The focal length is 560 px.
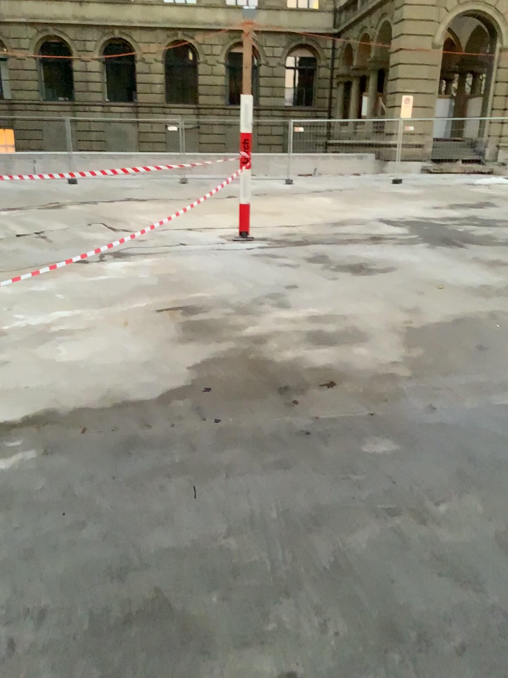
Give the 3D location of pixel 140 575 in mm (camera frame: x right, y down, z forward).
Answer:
(-399, 859, 1985)

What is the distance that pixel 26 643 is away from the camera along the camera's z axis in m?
1.72

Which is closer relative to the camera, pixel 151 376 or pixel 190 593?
pixel 190 593

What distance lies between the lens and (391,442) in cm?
283

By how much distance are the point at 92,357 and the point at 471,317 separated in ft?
10.0

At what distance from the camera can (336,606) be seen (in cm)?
184

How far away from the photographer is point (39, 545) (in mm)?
2145

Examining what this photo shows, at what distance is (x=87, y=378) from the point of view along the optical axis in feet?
11.8

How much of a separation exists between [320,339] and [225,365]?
2.82ft

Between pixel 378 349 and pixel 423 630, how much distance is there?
248 centimetres

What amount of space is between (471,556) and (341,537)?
1.54 ft

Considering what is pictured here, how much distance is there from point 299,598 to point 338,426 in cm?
122

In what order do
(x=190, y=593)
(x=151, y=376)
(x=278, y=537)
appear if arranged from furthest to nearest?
1. (x=151, y=376)
2. (x=278, y=537)
3. (x=190, y=593)

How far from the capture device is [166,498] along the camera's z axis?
242 centimetres

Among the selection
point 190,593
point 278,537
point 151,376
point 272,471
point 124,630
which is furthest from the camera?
point 151,376

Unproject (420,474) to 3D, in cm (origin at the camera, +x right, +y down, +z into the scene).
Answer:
(76, 65, 255)

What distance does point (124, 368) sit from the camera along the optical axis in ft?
12.4

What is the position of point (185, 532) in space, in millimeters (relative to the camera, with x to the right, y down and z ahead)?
(-267, 789, 2209)

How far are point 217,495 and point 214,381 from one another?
46.8 inches

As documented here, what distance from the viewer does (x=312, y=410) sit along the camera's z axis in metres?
3.17

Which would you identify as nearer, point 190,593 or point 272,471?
point 190,593

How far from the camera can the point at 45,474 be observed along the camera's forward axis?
259 centimetres
